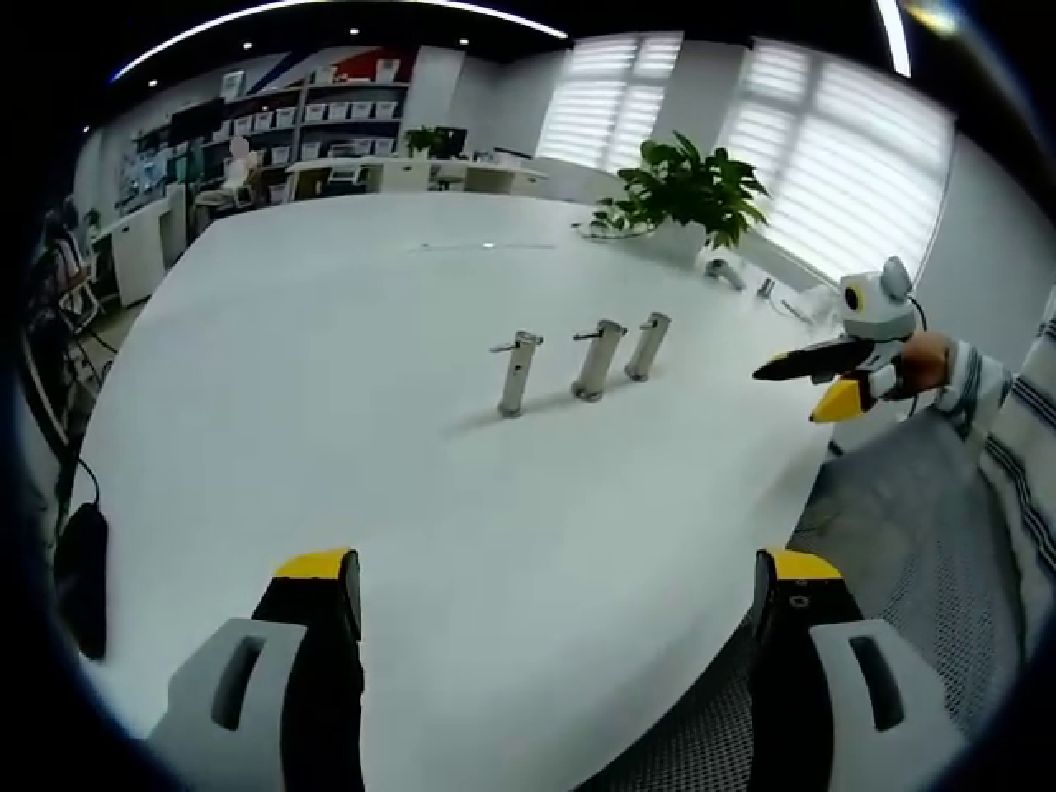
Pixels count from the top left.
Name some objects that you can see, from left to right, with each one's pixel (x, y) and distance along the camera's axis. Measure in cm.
- white office desk: [490, 179]; 300.9 cm
- silver metal faucet: [525, 344]; 21.2 cm
- white office desk: [556, 467]; 22.4 cm
- silver metal faucet: [588, 386]; 28.1 cm
- silver metal faucet: [639, 368]; 32.4 cm
- green potted plant: [715, 195]; 69.3 cm

